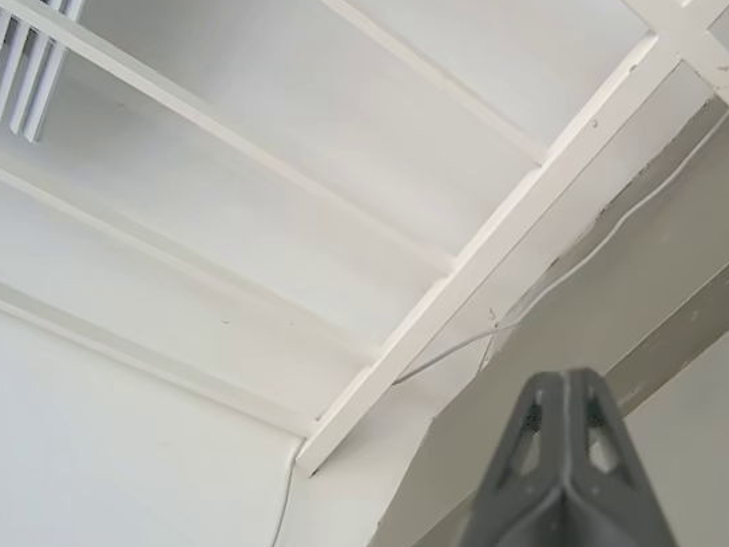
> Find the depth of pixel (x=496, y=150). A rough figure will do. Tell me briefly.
It's roughly 102 cm from the lens.
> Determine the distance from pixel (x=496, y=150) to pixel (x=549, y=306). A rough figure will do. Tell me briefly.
I'd say 25 cm.
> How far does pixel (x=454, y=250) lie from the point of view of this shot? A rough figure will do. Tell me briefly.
111 cm.
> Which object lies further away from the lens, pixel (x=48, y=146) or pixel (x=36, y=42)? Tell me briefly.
Farther: pixel (x=48, y=146)
